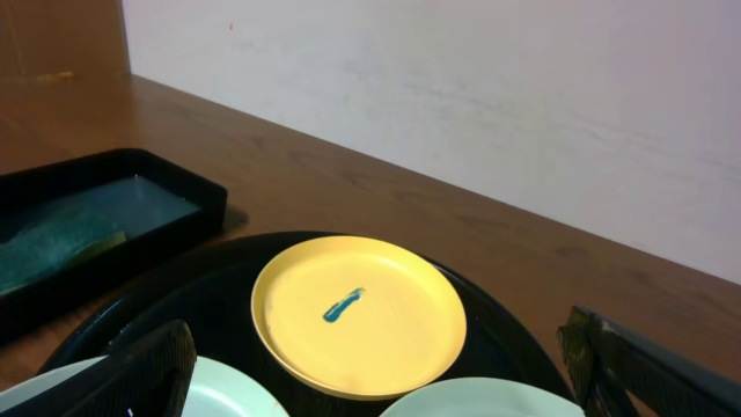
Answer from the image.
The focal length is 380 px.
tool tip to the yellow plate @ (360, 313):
0.252 m.
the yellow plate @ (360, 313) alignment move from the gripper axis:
0.007 m to the left / 0.157 m down.
